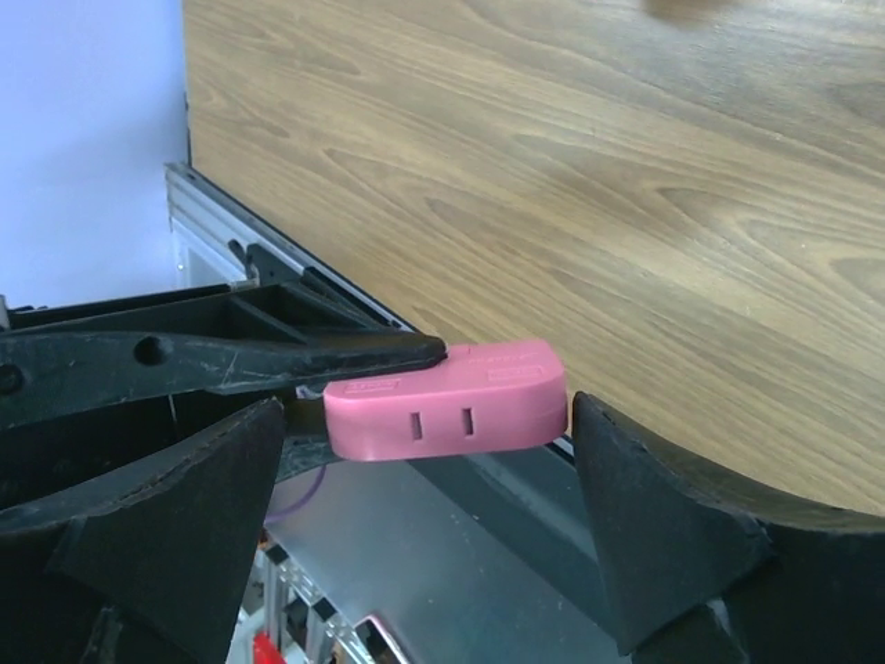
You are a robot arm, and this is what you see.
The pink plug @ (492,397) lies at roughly 13.6 cm from the camera.
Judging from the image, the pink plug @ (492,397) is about 6.2 cm long.
